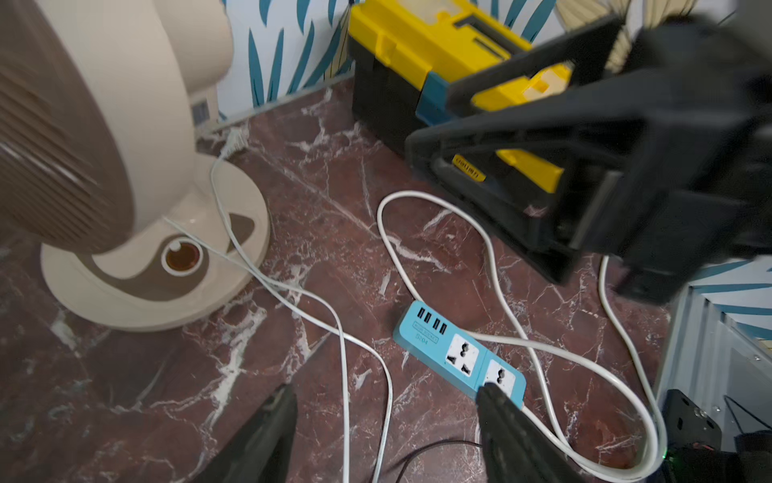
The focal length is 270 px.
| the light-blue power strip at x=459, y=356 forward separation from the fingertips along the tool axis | 161 millimetres |
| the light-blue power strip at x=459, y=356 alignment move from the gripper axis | right by 86 millimetres, then down by 166 millimetres |
